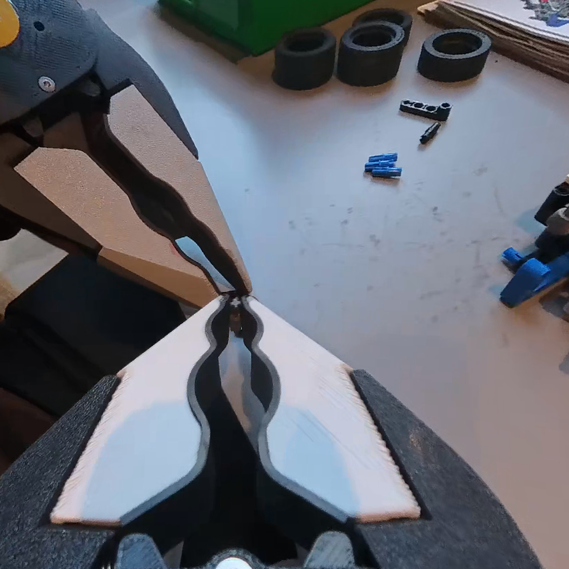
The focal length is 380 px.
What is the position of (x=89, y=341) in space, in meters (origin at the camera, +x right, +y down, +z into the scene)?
(-0.147, 0.044, 0.262)

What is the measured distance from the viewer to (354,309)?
183 millimetres

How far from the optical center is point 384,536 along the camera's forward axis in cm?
5.8

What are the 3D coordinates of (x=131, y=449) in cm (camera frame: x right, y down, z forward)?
(-3.1, 3.3, 6.8)

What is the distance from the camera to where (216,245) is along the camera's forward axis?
0.173 m

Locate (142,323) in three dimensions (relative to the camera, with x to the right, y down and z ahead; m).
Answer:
(-0.106, 0.031, 0.264)

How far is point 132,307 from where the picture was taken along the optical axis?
0.273 meters

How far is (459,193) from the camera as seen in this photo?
0.229m

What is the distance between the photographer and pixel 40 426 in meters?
0.189

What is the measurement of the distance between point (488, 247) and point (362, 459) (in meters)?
0.163

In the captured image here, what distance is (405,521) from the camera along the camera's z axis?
0.201ft

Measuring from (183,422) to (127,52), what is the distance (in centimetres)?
16.6

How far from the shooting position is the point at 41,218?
5.25 inches

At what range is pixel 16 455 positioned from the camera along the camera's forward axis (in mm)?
147
